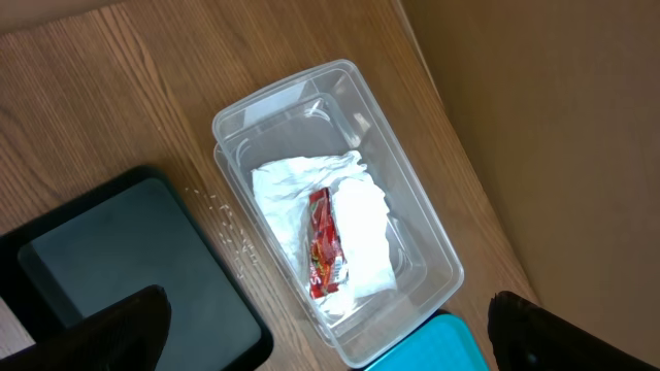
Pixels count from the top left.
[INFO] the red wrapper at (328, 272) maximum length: 13 cm
